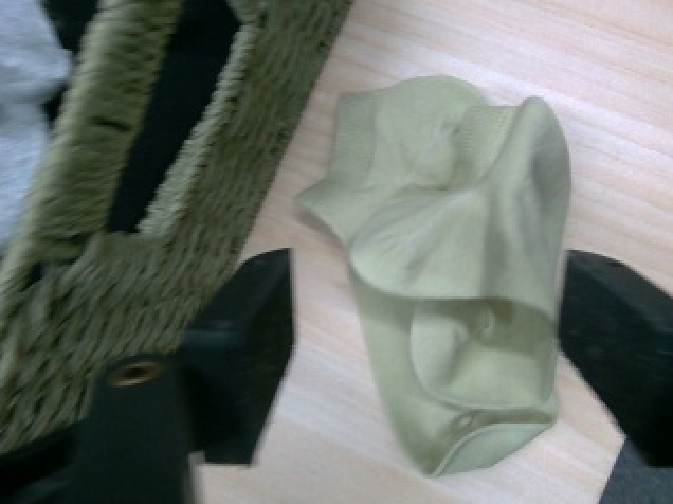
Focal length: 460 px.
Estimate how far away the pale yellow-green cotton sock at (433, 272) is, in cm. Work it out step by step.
True size ≈ 17.7 cm
Edges: (433, 79), (433, 473)
Size in the image = 473 - 79 = 394 px
Distance from the camera = focal length · true size / size in the image = 460 · 17.7 / 394 = 20.7 cm
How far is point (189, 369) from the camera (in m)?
0.069
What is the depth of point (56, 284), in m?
0.120
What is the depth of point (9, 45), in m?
0.215
